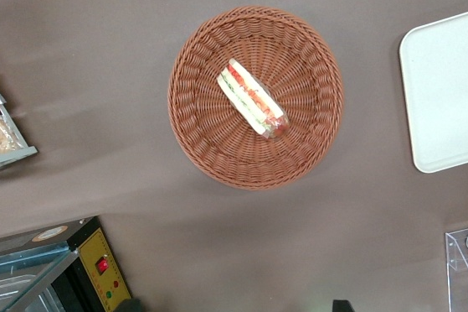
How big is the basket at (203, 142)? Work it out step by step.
True span ≈ 29.1 cm
Edge pixels: (219, 14), (290, 181)
Span in the image = √((290 − 219)² + (181 − 14)²) = 181 px
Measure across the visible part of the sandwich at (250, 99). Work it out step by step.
True span ≈ 5.4 cm
Edge pixels: (237, 111), (264, 88)
Span in the image = √((264 − 237)² + (111 − 88)²) = 35 px
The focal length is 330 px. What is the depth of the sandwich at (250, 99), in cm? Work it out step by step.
Distance = focal length × true span / span in the image = 330 × 5.4 / 35 = 50.9 cm
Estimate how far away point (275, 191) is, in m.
0.653
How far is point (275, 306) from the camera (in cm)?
74.7
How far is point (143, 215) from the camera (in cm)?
66.3
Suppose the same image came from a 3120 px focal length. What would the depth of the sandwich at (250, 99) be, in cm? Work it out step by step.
Distance = focal length × true span / span in the image = 3120 × 5.4 / 35 = 481.4 cm
